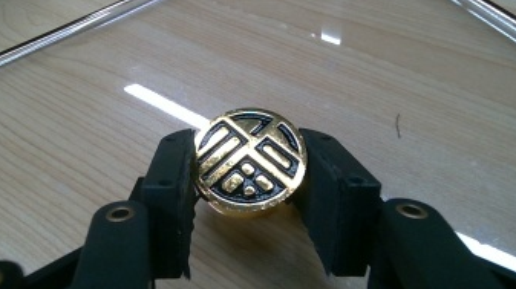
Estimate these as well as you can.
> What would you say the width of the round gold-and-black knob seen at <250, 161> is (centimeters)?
3.0 cm
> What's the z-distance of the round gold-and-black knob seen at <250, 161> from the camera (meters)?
0.091 m
